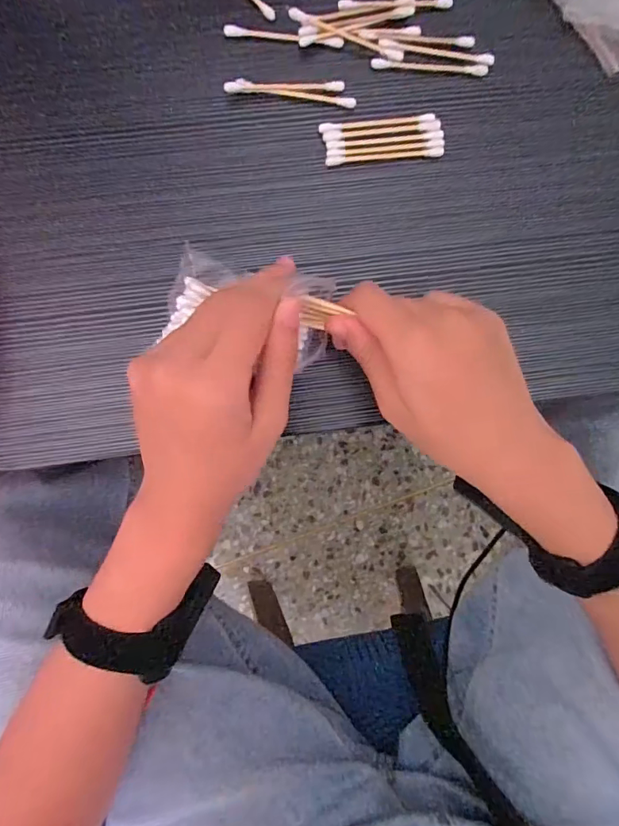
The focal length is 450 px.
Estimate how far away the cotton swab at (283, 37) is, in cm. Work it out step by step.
Edges: (222, 31), (344, 44)
Physical span ≈ 7.2 cm
Span in pixels = √((344 - 222)² + (44 - 31)²) = 123 px
Depth = focal length · physical span / span in pixels = 450 · 7.2 / 123 = 26.3 cm
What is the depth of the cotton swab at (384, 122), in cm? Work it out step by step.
Edges: (318, 129), (435, 117)
Physical span ≈ 7.0 cm
Span in pixels = √((435 - 318)² + (129 - 117)²) = 118 px
Depth = focal length · physical span / span in pixels = 450 · 7.0 / 118 = 26.7 cm
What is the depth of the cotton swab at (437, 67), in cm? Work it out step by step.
Edges: (369, 64), (489, 71)
Physical span ≈ 7.1 cm
Span in pixels = √((489 - 369)² + (71 - 64)²) = 120 px
Depth = focal length · physical span / span in pixels = 450 · 7.1 / 120 = 26.6 cm
